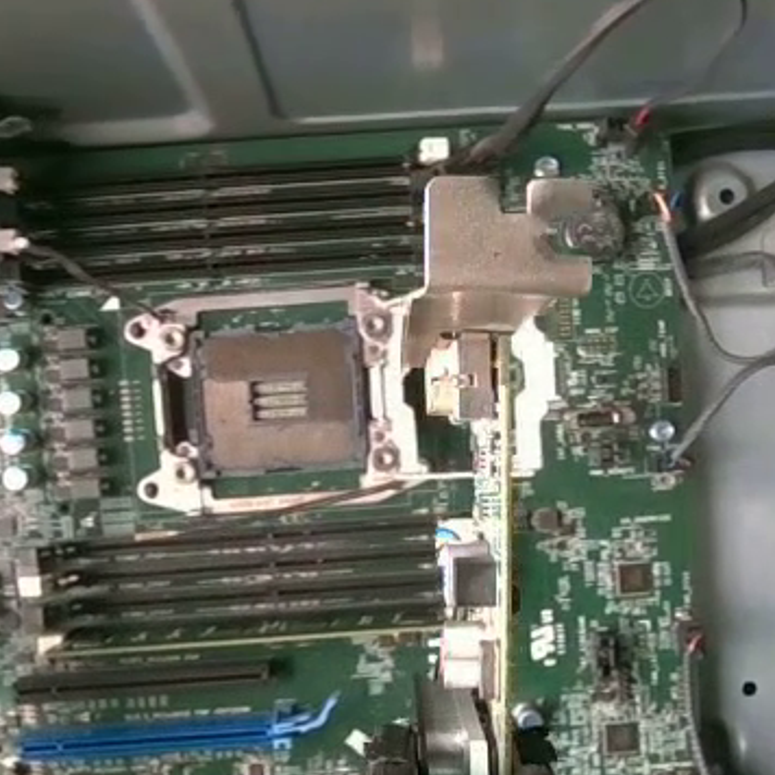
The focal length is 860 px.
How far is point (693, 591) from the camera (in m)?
0.311
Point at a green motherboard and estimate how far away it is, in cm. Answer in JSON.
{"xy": [595, 554], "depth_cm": 30.8}
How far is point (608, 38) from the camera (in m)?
0.243
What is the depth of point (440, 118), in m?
0.292
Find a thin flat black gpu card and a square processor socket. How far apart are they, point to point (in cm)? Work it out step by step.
Thin flat black gpu card: pixel (473, 728), depth ≈ 14.2 cm
Square processor socket: pixel (255, 392), depth ≈ 30.1 cm
Gap in the image plane ≈ 10.0 cm
Depth gap = 30.1 − 14.2 = 15.9 cm
Total distance = √(gap in the image plane² + depth gap²) = √(10.0² + 15.9²) = 18.8 cm
